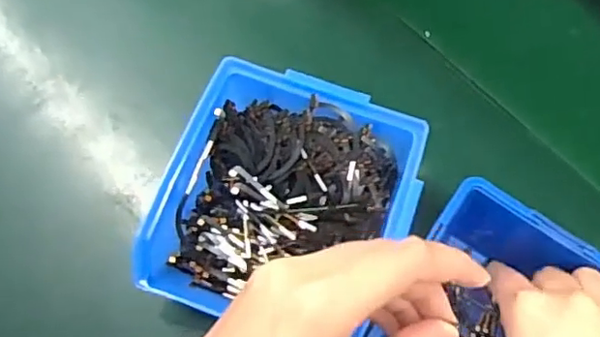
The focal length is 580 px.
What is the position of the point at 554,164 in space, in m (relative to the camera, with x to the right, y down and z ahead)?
(0.175, -0.003, 0.402)

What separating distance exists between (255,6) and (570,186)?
25.9cm

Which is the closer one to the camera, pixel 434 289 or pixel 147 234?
pixel 434 289

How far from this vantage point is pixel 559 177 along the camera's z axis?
0.401 metres

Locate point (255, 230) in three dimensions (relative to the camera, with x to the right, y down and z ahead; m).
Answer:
(-0.025, 0.035, 0.325)

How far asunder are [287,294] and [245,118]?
0.513 feet

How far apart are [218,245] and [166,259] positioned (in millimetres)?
31

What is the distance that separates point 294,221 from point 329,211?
0.066 feet

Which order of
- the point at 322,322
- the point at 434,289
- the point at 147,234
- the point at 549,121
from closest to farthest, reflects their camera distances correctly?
the point at 322,322 → the point at 434,289 → the point at 147,234 → the point at 549,121

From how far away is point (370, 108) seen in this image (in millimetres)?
327

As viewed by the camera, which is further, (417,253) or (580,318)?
(580,318)

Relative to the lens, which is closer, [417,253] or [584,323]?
[417,253]

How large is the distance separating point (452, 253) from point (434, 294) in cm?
3.1

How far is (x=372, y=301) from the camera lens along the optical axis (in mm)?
198

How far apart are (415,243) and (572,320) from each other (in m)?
0.101

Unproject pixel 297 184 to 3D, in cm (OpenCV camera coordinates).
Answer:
(-0.1, 0.9, 32.9)

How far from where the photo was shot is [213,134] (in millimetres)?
334

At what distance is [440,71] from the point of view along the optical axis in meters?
0.420

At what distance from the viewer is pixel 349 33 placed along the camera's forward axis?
426 mm

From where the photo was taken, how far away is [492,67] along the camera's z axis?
0.417 metres

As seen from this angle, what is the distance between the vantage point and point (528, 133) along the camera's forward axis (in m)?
0.406

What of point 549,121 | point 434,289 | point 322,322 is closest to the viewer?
point 322,322

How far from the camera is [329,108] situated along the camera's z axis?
327 mm
